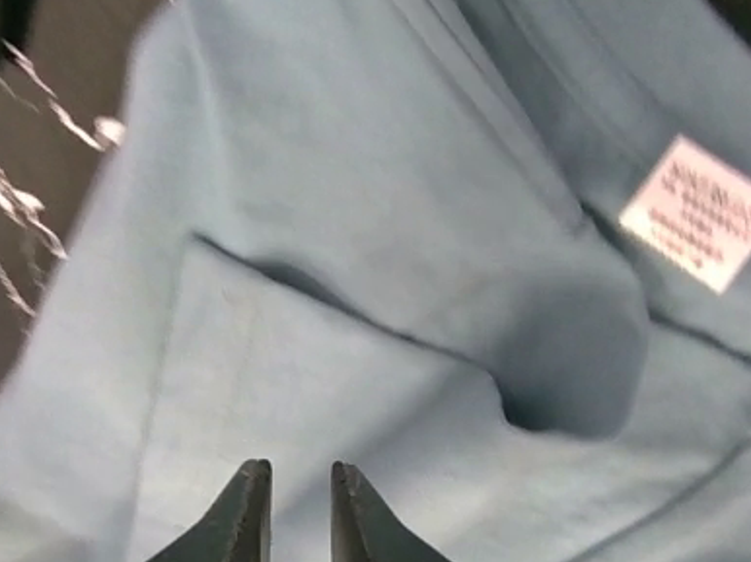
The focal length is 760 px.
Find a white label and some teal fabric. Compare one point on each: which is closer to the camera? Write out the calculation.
White label: pixel (695, 210), depth ≈ 15.0 cm
Teal fabric: pixel (349, 249), depth ≈ 19.3 cm
Depths: 15.0 < 19.3
Answer: white label
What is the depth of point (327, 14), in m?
0.162
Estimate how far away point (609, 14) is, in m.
0.150
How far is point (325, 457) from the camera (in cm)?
23.6
